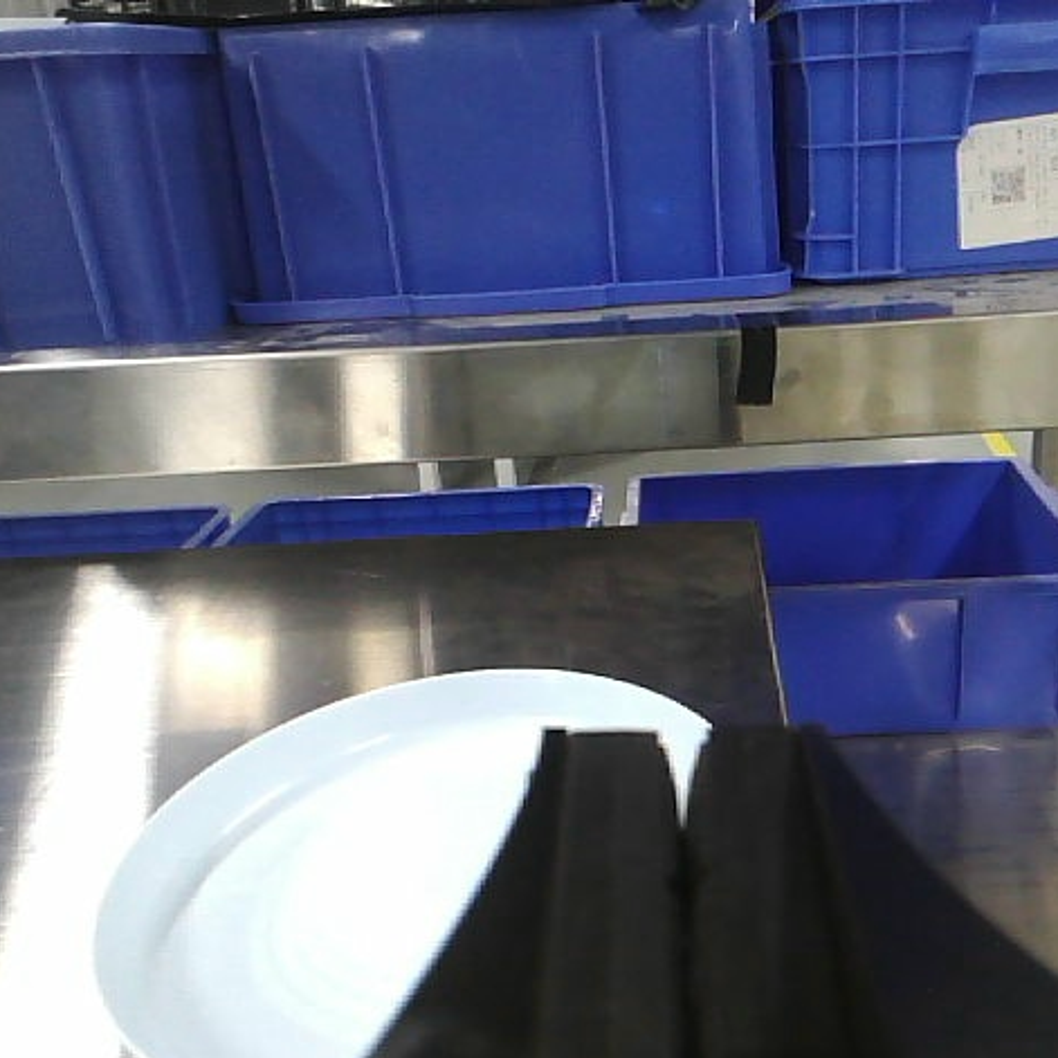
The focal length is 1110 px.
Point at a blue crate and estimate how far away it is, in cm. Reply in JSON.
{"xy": [937, 585], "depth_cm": 106.8}
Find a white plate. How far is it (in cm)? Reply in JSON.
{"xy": [284, 899], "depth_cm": 32.7}
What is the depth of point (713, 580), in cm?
51.2
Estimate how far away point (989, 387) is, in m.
0.54
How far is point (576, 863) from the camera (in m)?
0.09
